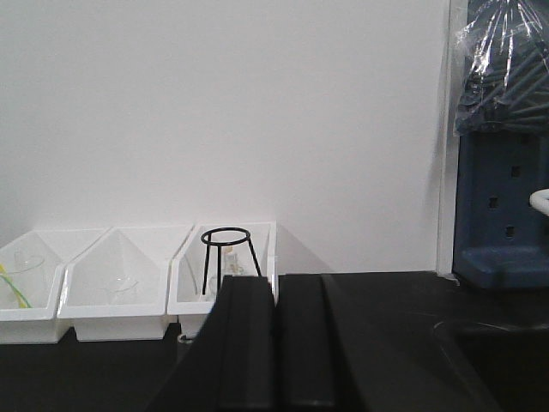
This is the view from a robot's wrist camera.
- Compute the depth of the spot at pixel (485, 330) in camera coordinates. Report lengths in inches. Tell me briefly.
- I'd estimate 25.0in.
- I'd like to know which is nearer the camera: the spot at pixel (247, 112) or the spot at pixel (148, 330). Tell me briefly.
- Closer: the spot at pixel (148, 330)
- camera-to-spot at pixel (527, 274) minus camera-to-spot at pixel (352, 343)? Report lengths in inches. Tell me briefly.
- About 25.0in further away.
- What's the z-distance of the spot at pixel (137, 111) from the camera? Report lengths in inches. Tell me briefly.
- Depth: 30.4in.
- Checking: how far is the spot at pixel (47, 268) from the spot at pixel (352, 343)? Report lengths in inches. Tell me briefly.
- The distance is about 30.5in.
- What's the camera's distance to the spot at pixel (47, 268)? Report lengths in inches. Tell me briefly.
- Depth: 29.0in.
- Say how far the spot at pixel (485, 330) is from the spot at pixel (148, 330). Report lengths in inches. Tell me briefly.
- Close to 19.6in.
